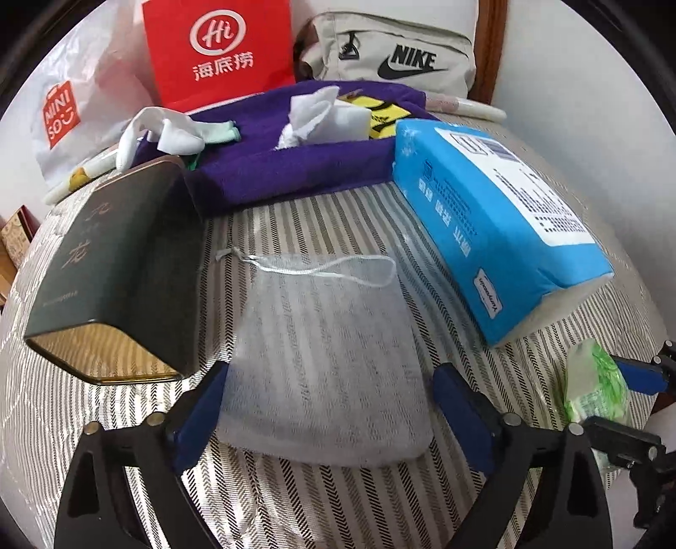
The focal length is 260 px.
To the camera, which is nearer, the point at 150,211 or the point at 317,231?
the point at 150,211

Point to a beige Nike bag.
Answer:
[397, 55]

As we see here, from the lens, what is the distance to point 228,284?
14.1 centimetres

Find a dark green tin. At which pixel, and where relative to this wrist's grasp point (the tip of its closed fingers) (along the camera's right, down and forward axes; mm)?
(118, 270), offset (-79, -43, -60)

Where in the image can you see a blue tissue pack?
[499, 237]

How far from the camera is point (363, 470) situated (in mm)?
91

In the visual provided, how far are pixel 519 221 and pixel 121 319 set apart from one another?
160mm

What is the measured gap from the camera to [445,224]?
5.31 inches

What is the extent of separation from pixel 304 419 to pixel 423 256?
0.384 feet

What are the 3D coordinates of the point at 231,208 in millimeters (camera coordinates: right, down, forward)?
(-76, -63, 175)

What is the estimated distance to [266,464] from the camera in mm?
91

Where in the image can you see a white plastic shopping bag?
[80,106]

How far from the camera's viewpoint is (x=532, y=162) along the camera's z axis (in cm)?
28.1

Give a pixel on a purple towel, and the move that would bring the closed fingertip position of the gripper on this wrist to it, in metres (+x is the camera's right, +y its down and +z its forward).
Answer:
(296, 169), offset (-0.025, -0.119, 0.031)

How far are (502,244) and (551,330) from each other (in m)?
0.09

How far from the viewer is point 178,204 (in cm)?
11.9

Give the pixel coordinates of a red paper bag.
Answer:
(220, 51)

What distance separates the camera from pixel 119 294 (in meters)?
0.07

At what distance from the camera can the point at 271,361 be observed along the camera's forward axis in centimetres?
11.7

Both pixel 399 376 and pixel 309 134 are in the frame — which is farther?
pixel 309 134

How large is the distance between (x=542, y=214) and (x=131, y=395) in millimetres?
234

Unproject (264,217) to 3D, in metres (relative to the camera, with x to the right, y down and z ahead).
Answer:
(-0.049, -0.054, 0.174)

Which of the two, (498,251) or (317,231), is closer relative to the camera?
(498,251)
